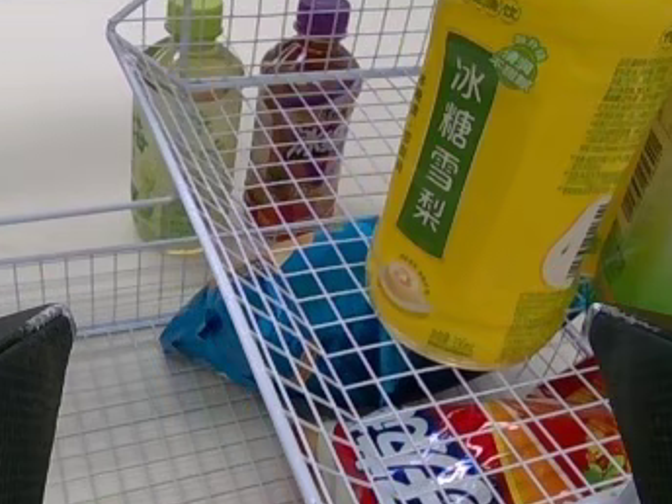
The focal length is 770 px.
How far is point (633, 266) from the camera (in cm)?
20.7
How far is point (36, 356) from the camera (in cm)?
8.7
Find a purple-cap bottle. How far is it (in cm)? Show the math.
Location: (323, 14)
Edge pixels: (296, 11), (349, 18)
Span in the image = √((349 − 296)² + (18 − 11)²) = 53 px
True span ≈ 2.7 cm
Distance from the camera = focal length × true span ÷ span in the image = 770 × 2.7 ÷ 53 = 39.2 cm
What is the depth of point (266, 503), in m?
0.330
